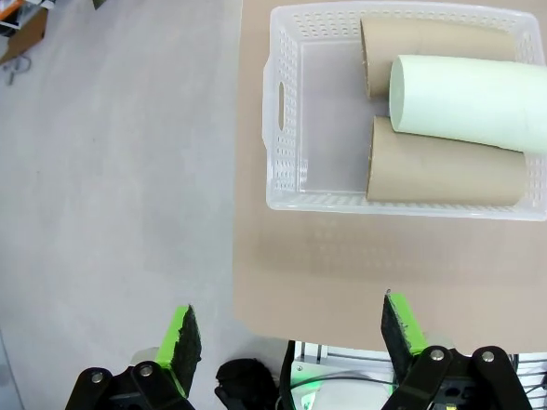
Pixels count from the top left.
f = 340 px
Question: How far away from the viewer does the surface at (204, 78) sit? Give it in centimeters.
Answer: 133.6 cm

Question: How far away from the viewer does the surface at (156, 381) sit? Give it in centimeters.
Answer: 9.1 cm

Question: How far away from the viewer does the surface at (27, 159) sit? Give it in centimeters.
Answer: 179.3 cm

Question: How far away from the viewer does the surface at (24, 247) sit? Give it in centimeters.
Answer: 187.1 cm

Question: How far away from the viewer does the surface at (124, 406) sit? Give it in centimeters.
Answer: 9.0 cm

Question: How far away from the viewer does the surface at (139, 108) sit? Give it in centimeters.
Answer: 145.6 cm

